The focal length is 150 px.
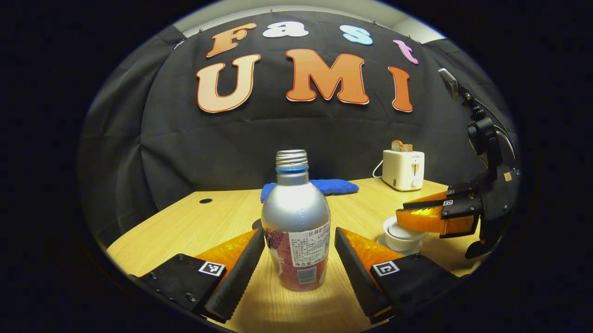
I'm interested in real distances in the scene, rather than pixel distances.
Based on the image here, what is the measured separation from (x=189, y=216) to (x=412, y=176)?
76.1 centimetres

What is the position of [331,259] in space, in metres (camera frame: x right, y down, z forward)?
(0.054, 0.159, 0.185)

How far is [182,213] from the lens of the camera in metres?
0.326

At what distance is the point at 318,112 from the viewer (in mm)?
524

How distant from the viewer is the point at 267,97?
483mm

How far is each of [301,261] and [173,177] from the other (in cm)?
68.5

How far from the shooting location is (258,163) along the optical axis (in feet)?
1.791

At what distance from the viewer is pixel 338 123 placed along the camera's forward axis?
546 millimetres

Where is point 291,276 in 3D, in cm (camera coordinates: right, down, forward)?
(-0.5, 12.1, 11.0)

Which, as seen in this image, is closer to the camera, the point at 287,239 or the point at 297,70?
the point at 287,239

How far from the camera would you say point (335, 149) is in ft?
1.886

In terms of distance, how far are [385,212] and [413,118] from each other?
591 millimetres

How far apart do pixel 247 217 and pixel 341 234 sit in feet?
0.897

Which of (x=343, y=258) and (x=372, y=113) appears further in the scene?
(x=372, y=113)

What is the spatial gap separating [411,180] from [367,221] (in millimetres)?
330

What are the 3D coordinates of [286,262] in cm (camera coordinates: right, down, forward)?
(-0.9, 9.7, 10.9)

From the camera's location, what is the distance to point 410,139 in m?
0.559

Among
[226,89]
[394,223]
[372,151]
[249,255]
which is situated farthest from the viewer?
[372,151]

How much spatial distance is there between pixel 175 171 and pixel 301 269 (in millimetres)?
668

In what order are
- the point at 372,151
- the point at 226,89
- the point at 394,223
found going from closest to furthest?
the point at 394,223
the point at 226,89
the point at 372,151

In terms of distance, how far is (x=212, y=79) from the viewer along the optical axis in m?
0.422

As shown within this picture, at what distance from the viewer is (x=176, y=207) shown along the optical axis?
36.8 centimetres

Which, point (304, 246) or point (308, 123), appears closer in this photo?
point (304, 246)
